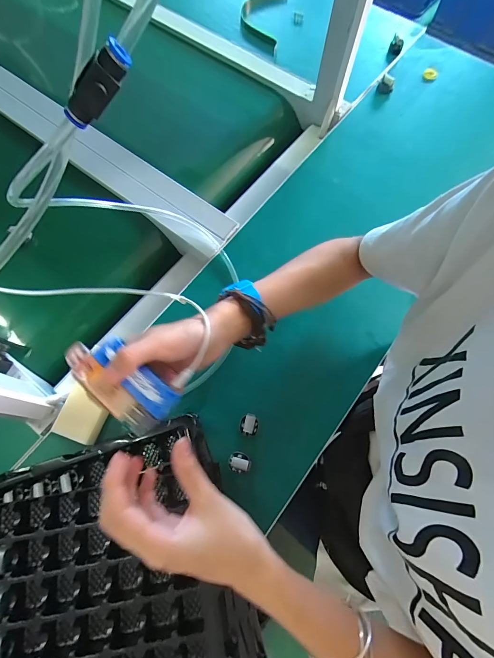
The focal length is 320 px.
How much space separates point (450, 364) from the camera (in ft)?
0.878

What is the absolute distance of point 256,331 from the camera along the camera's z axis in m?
0.343

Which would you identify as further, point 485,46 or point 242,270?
point 485,46

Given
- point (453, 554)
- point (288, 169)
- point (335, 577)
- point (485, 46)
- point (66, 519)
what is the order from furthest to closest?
point (485, 46) > point (288, 169) > point (335, 577) > point (66, 519) > point (453, 554)

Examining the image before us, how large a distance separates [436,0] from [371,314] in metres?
2.081

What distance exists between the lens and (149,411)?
0.846ft

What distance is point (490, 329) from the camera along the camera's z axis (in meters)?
0.238

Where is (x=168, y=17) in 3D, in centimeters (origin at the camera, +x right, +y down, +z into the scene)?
(-17.4, -68.4, 73.3)

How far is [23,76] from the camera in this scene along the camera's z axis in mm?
1293

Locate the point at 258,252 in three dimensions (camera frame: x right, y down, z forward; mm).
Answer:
(18, -125, 540)

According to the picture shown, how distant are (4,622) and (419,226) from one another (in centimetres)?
55.6

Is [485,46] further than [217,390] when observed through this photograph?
Yes

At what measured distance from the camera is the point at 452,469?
0.758ft

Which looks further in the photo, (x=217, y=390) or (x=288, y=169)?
(x=288, y=169)

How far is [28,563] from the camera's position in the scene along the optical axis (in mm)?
330

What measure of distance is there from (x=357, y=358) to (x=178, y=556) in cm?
33.3

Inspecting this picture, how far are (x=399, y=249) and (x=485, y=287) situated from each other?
0.319 ft

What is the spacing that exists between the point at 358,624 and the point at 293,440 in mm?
199

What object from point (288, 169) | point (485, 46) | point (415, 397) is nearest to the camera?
point (415, 397)

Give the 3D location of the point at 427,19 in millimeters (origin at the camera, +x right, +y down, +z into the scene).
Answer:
(932, -1593, 1755)

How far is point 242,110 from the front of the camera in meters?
0.688

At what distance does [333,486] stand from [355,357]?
0.580 ft

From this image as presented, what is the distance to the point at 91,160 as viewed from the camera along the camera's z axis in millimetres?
573
